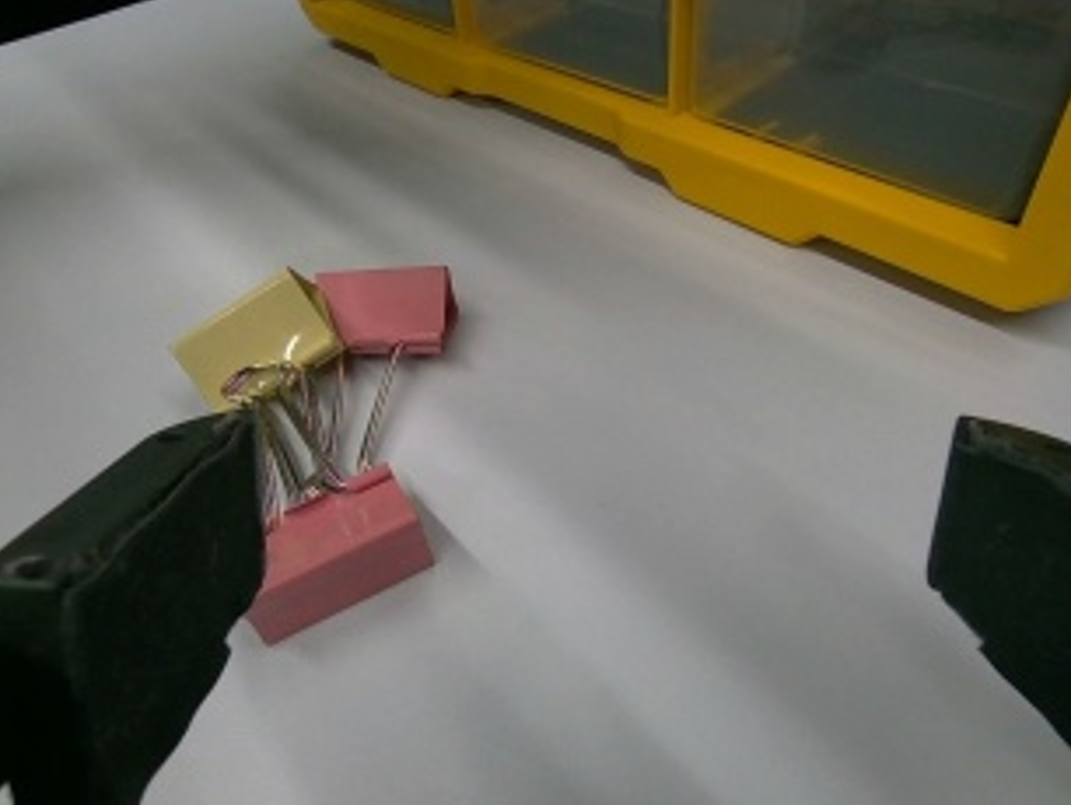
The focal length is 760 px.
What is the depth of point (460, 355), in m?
0.23
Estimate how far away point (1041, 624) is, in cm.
7.9
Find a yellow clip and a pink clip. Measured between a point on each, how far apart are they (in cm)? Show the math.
Yellow clip: at (271, 330), depth ≈ 21.3 cm
Pink clip: at (390, 306), depth ≈ 22.5 cm
Difference across the image ≈ 3.3 cm
Depth difference = 22.5 - 21.3 = 1.2 cm
Straight-line distance = √(difference across the image² + depth difference²) = √(3.3² + 1.2²) = 3.5 cm
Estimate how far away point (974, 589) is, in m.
0.09
